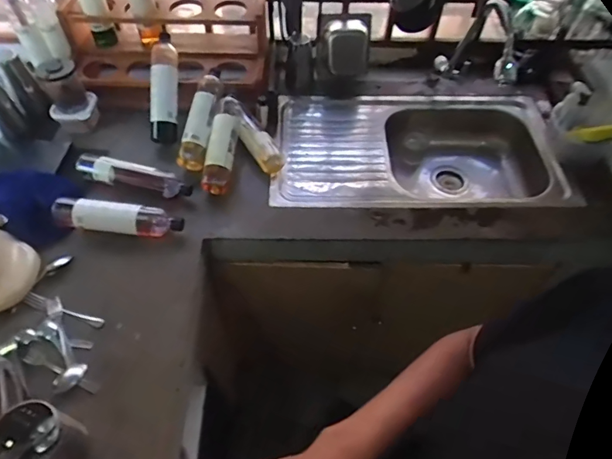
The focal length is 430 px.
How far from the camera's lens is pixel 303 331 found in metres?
1.379

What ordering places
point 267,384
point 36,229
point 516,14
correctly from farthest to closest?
1. point 267,384
2. point 516,14
3. point 36,229

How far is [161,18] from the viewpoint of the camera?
1175 millimetres

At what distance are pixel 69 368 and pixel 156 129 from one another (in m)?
0.588

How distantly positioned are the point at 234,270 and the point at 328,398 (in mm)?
802

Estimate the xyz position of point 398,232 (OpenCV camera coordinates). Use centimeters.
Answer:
(21.0, 0.6, 97.9)

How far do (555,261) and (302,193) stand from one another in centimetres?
63.2

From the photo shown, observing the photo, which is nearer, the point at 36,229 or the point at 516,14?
the point at 36,229

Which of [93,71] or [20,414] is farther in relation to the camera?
[93,71]

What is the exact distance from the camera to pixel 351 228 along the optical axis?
98.1cm

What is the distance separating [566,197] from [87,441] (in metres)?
1.158

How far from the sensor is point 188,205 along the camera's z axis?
3.337 feet

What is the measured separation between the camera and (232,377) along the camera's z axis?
154.4cm

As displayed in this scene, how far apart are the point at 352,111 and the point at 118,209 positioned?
0.717 metres

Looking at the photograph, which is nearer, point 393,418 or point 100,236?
point 393,418

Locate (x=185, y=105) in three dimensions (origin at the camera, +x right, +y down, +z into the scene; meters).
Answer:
(-0.321, -0.332, 1.149)

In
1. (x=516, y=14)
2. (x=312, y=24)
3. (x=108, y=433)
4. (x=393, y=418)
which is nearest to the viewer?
(x=393, y=418)

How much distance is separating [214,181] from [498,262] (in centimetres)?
71.0

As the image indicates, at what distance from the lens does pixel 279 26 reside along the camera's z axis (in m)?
1.225

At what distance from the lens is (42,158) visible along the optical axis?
113.3 cm

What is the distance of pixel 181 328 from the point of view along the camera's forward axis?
2.740ft

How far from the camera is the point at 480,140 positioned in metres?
1.340

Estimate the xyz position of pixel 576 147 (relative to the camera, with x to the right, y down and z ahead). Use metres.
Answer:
(0.724, -0.219, 1.162)
